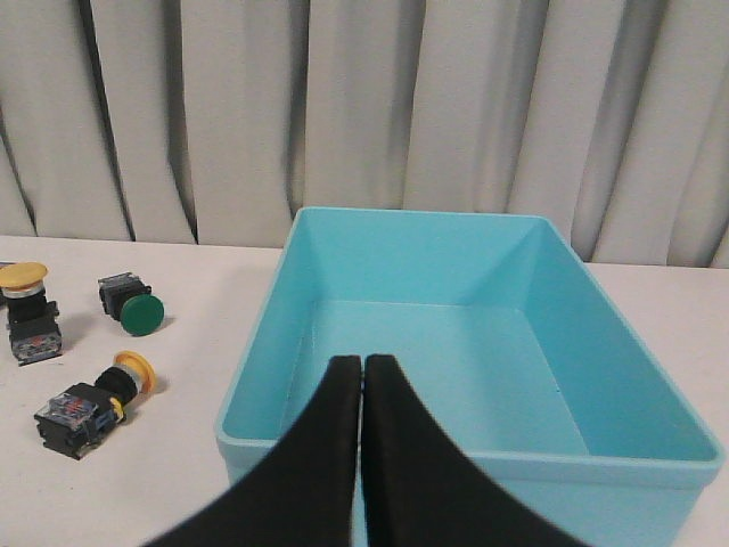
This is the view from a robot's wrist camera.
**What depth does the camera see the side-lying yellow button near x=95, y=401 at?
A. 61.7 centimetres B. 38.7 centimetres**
B. 38.7 centimetres

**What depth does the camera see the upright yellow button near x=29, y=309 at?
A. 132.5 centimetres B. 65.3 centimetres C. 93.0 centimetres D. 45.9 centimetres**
D. 45.9 centimetres

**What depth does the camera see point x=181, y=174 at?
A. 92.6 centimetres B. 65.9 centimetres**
B. 65.9 centimetres

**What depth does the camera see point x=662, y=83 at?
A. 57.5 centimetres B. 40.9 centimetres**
A. 57.5 centimetres

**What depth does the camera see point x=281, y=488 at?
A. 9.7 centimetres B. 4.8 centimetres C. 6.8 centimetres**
C. 6.8 centimetres

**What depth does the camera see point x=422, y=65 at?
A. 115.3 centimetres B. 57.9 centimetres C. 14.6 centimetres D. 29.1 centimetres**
B. 57.9 centimetres

